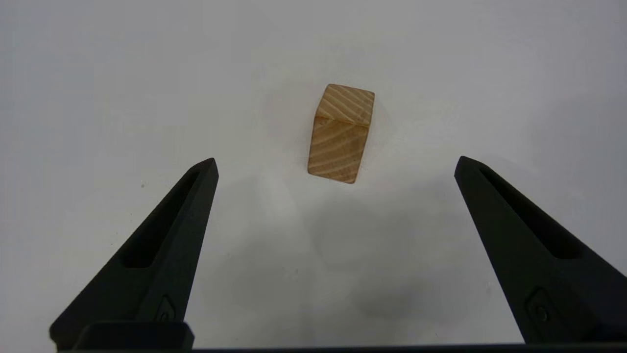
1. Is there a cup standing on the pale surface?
No, there is no cup on the surface.
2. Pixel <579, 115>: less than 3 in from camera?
Nope
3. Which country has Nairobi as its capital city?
Nairobi is the capital city of Kenya.
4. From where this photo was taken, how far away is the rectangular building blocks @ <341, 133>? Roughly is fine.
6 in
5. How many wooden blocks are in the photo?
There is one wooden block.
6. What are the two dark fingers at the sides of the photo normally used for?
They are normally used for gripping and picking up objects.
